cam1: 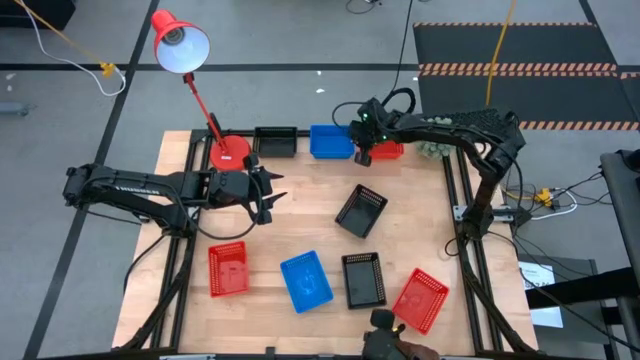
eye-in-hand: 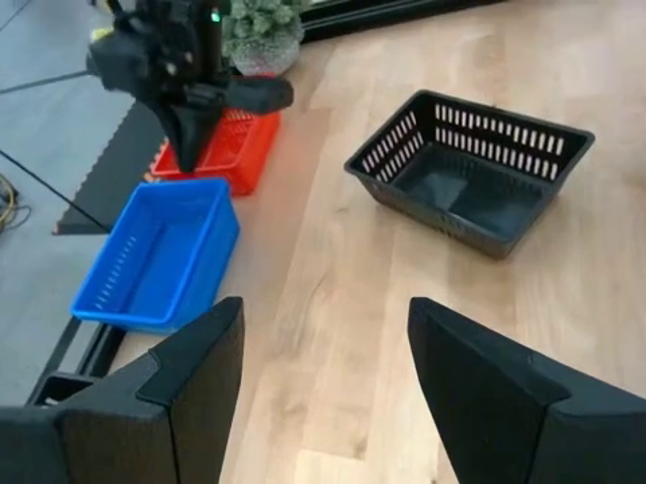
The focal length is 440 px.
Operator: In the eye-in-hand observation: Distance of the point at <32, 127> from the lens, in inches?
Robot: 111.0 in
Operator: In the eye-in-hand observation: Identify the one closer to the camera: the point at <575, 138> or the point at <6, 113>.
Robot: the point at <575, 138>
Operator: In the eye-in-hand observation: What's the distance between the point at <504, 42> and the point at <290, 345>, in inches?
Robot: 16.1 in
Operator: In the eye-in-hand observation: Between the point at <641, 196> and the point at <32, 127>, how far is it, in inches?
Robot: 134.1 in
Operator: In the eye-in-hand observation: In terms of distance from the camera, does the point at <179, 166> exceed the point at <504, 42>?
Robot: no
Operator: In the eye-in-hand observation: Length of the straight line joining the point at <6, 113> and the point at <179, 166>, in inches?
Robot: 143.9 in
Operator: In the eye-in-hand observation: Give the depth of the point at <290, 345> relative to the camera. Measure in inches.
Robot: 14.2 in
